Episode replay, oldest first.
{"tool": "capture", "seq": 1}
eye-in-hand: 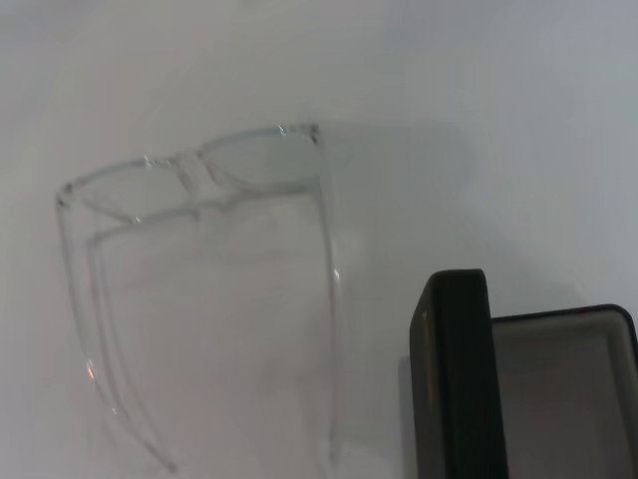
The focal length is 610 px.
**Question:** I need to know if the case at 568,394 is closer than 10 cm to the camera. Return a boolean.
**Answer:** False

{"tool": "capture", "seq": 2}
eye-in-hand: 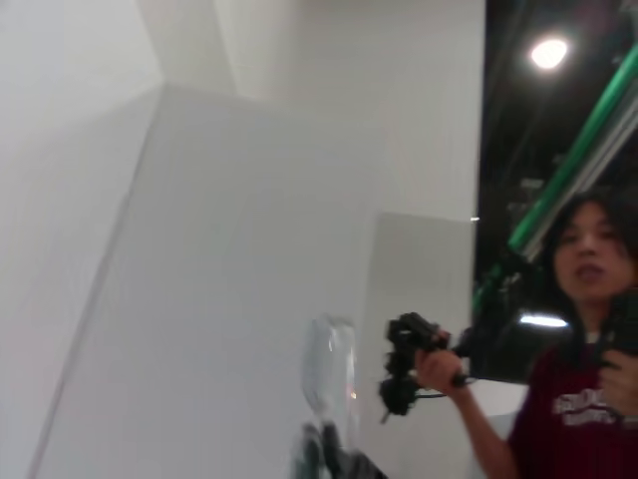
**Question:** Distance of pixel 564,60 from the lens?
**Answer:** Around 492.4 cm

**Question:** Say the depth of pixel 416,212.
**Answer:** Around 235.5 cm

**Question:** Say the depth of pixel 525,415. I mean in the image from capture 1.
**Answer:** Around 27.7 cm

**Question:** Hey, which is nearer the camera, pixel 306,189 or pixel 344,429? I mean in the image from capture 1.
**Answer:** Pixel 344,429

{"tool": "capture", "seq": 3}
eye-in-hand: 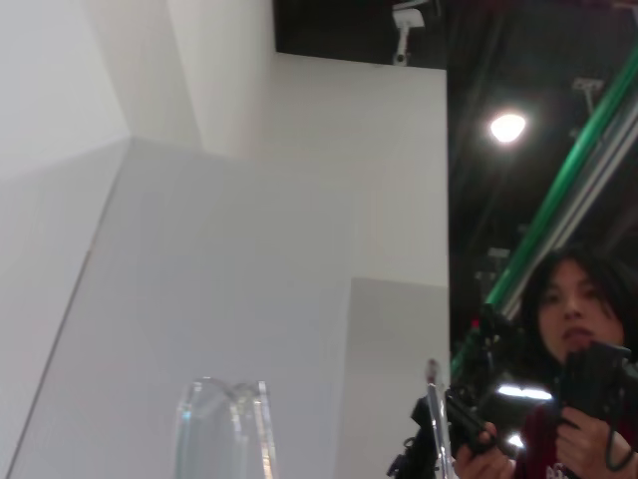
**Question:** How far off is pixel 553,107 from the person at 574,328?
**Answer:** Around 404.6 cm

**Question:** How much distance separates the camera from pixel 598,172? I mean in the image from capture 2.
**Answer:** Around 492.0 cm

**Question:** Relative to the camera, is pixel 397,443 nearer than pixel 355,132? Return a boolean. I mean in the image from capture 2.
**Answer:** False

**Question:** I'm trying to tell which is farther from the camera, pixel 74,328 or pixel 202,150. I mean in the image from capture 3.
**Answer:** Pixel 202,150

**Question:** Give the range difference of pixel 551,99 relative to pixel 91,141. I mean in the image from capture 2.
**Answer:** Around 453.2 cm

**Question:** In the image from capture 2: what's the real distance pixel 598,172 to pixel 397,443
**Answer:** Around 380.3 cm

